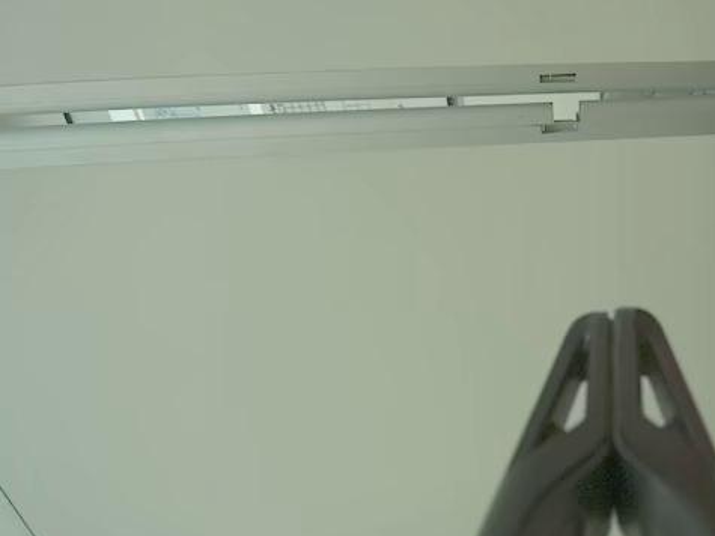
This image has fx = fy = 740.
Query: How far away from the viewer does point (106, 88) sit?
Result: Point (106, 88) sits about 73.7 centimetres away.
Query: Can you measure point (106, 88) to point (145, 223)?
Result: Around 12.8 centimetres.
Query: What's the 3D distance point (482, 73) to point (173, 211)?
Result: Estimated: 32.1 centimetres.
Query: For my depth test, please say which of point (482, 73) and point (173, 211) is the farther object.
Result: My answer is point (173, 211).
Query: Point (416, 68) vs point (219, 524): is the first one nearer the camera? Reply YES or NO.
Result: YES.
